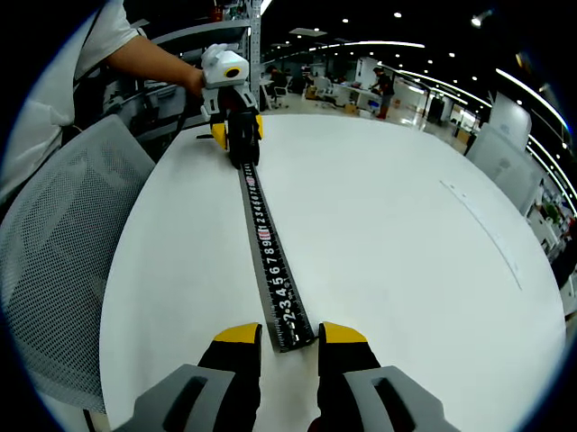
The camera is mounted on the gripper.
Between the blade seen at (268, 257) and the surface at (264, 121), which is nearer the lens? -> the blade seen at (268, 257)
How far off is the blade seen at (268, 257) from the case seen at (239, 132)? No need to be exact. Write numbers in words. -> twenty-one centimetres
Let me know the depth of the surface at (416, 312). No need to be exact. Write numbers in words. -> thirteen centimetres
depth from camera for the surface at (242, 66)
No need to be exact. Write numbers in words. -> twenty-three centimetres
